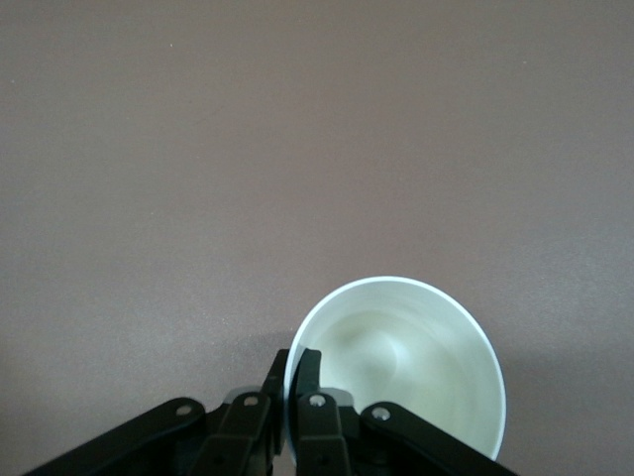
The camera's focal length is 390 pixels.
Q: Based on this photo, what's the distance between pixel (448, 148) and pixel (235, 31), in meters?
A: Approximately 0.183m
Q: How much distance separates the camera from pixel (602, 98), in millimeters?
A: Approximately 257mm
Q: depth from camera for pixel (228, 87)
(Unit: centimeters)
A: Approximately 27.6cm
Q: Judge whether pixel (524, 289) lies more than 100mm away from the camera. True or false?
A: True
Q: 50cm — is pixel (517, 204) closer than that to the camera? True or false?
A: True
